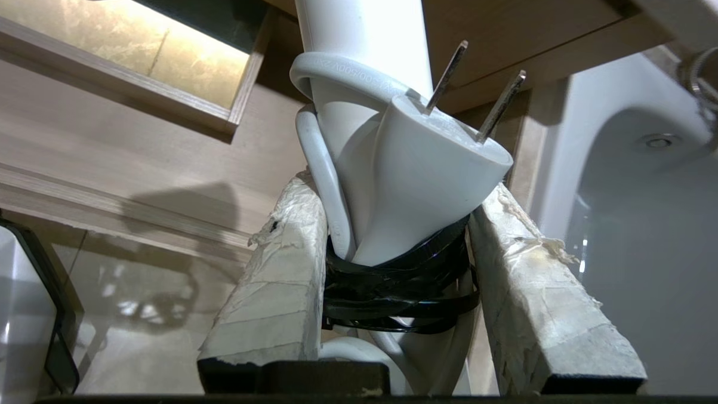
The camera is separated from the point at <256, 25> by 29.4 in.
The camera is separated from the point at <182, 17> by 27.5 in.
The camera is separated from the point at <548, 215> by 22.3 in.
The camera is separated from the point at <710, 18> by 13.2 in.
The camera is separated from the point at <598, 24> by 16.7 in.
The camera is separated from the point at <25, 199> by 17.4 in.
